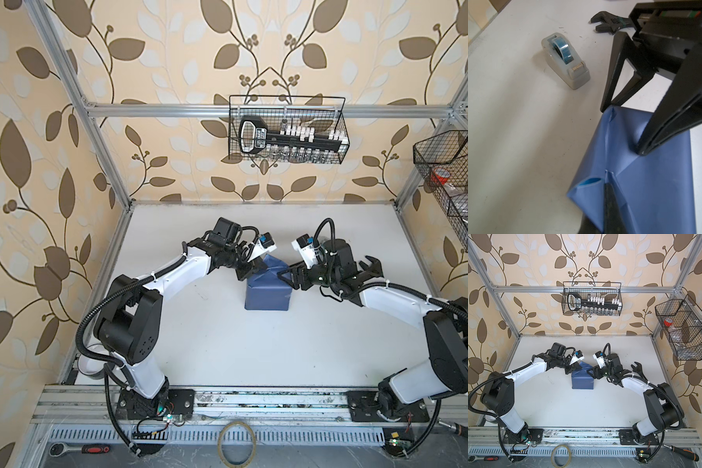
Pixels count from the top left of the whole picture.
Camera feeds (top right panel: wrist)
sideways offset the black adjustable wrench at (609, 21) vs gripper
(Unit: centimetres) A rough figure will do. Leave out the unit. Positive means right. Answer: +2
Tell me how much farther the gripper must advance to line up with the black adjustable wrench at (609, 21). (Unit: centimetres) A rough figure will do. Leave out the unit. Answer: 38
